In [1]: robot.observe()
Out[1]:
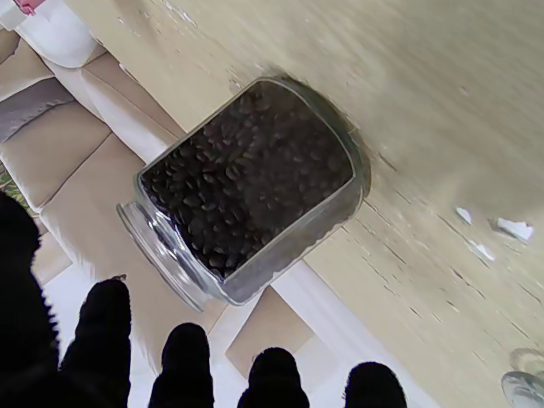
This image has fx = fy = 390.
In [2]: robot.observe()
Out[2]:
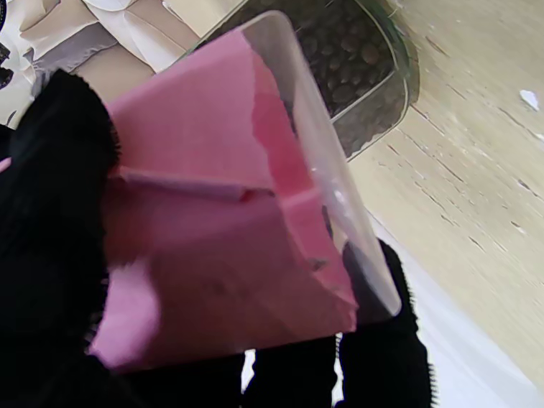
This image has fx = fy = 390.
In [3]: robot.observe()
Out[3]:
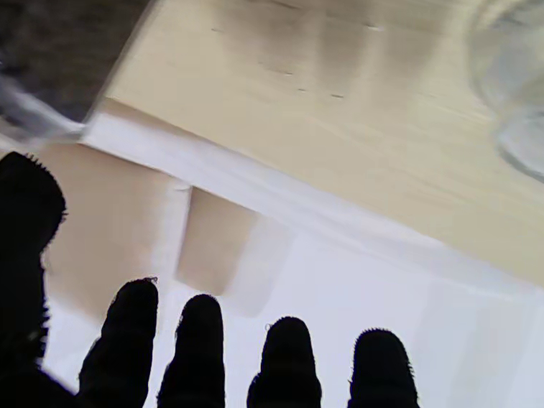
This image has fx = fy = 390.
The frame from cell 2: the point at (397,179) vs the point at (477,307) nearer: The point at (397,179)
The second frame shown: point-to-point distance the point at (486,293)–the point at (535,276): 11.9 centimetres
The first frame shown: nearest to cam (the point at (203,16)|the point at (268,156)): The point at (268,156)
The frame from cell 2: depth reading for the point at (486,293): 41.3 centimetres
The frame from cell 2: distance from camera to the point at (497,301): 39.9 centimetres
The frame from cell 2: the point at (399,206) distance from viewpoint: 43.8 centimetres
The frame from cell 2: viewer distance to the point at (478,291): 42.6 centimetres
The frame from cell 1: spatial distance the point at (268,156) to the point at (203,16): 14.4 centimetres
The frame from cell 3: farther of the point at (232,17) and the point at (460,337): The point at (460,337)
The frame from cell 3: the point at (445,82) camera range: 22.8 centimetres
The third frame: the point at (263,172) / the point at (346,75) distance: 24.4 centimetres
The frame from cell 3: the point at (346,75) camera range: 25.6 centimetres
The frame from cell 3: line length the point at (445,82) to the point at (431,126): 4.9 centimetres
